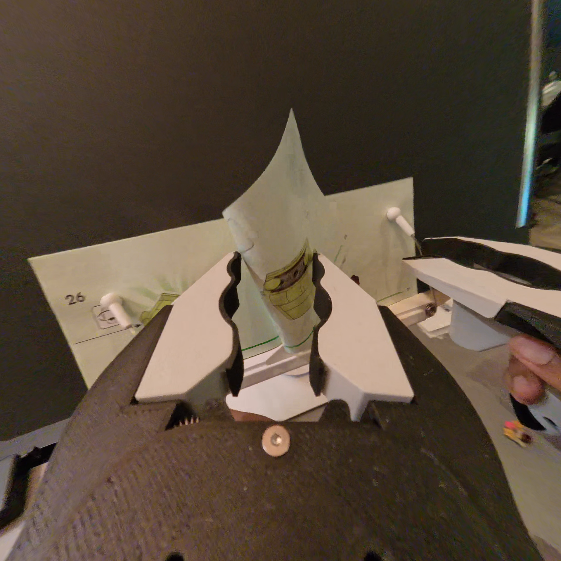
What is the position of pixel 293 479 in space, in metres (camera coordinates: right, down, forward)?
(0.002, 0.038, 0.045)

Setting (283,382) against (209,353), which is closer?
(209,353)

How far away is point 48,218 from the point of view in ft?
0.410

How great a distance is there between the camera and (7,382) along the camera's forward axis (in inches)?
5.15

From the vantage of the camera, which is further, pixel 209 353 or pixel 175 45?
pixel 175 45

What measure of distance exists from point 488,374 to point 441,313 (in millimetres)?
105

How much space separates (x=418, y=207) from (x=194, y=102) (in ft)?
0.606

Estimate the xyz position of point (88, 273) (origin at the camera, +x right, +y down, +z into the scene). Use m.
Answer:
(-0.110, -0.004, 0.135)

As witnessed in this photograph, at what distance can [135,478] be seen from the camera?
0.045 m

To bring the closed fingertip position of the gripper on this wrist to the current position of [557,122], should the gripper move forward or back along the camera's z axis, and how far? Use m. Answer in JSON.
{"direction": "forward", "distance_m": 1.230}

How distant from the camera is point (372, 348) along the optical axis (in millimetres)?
76

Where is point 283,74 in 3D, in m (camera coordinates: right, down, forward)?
(0.002, -0.130, 0.149)

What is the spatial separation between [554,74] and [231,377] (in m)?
3.434

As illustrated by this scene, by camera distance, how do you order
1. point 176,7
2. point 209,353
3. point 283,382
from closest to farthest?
point 209,353, point 176,7, point 283,382

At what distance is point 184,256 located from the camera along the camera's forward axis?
15.0 centimetres

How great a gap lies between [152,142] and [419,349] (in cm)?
16.5

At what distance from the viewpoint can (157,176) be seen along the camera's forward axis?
0.138 metres

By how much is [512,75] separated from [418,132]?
3.87 inches

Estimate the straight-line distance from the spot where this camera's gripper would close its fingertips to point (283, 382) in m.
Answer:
0.215

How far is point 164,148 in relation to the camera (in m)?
0.136

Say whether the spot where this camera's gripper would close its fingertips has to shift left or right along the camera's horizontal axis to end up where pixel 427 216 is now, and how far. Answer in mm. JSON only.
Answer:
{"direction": "right", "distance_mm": 129}

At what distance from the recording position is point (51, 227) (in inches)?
4.97

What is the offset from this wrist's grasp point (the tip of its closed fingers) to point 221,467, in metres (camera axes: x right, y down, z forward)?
(-0.012, 0.051, -0.106)

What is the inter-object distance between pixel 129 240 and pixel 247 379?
0.384ft

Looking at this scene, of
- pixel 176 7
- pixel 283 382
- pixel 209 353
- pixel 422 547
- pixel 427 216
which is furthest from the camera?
pixel 283 382

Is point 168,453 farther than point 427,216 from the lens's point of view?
No

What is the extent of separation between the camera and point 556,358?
13.4 centimetres
